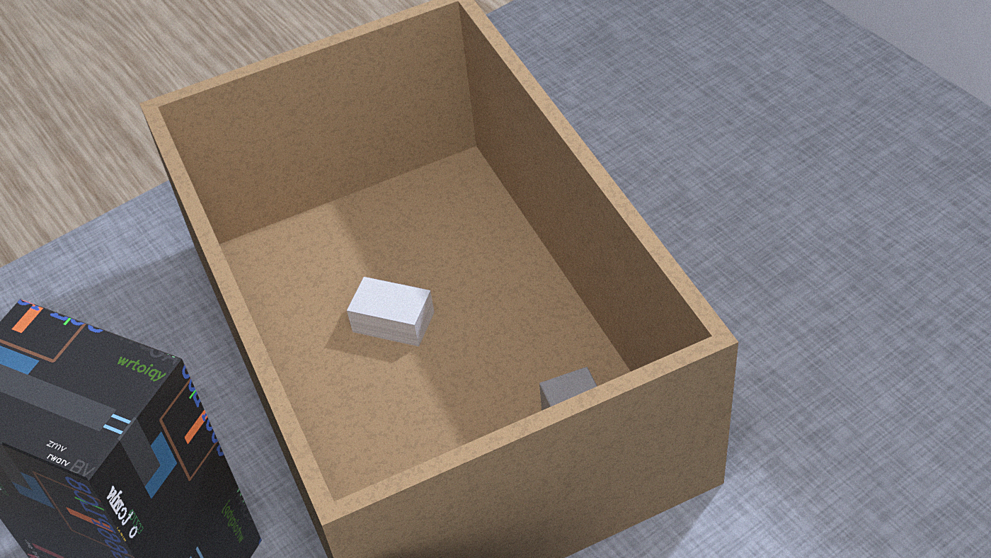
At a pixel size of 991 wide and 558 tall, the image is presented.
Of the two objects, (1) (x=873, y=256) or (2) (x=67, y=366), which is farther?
(1) (x=873, y=256)

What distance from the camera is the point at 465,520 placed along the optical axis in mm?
578

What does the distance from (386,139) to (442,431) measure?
0.204 meters

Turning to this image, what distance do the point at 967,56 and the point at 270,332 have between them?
47.4 cm

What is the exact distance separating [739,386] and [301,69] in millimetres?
305

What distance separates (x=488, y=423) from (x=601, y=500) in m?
0.099

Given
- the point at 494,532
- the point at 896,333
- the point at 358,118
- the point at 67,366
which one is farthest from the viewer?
the point at 358,118

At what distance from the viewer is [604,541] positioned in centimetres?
65.0

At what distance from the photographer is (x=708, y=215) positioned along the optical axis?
0.789m

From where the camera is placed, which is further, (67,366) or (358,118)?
(358,118)

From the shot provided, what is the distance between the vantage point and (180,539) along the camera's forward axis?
58.9 centimetres

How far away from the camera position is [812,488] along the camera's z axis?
66.0 centimetres

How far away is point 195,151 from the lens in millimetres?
744

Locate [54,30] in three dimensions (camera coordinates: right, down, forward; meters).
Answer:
(-0.692, -0.390, 2.018)

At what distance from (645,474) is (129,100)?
1454 mm

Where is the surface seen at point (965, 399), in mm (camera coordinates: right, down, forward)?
(251, 64, 688)

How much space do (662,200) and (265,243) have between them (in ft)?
0.818

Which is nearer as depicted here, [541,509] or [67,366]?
[67,366]

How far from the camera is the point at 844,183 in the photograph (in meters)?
0.797

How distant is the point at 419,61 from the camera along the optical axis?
77.1 cm

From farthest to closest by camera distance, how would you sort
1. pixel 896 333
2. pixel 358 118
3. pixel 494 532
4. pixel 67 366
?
pixel 358 118, pixel 896 333, pixel 494 532, pixel 67 366

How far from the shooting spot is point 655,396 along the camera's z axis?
0.577 metres

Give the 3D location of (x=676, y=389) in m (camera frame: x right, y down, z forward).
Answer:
(0.082, 0.050, 0.580)
